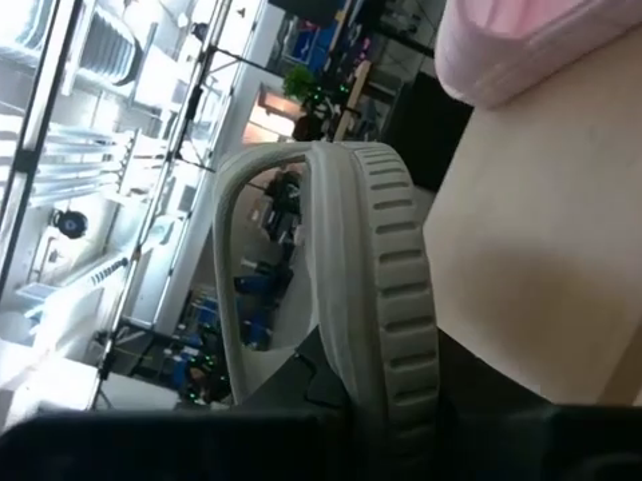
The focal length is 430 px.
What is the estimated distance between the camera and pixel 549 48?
19.7 cm

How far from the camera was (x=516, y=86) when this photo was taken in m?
0.232

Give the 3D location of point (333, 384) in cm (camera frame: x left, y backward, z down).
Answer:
(-0.2, -6.4, 2.1)

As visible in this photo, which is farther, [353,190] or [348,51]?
[348,51]

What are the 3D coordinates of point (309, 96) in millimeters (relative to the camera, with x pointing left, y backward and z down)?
(74, -2881, -952)

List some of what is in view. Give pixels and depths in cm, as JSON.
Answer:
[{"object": "shelf plank", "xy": [567, 267], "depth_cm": 16.7}]

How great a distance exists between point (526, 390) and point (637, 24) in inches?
7.31

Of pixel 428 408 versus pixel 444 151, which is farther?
pixel 444 151

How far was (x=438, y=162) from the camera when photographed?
243.0 centimetres

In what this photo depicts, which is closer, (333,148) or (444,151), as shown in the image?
(333,148)

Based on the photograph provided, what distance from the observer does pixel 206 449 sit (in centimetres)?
3.5

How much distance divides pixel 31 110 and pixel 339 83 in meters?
1.769

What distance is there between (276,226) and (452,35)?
115.27 inches

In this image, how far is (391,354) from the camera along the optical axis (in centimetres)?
6.4

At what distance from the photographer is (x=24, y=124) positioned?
2.231 metres

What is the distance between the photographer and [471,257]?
0.243 metres

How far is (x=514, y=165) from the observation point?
23.3cm

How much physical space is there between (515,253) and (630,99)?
0.077m
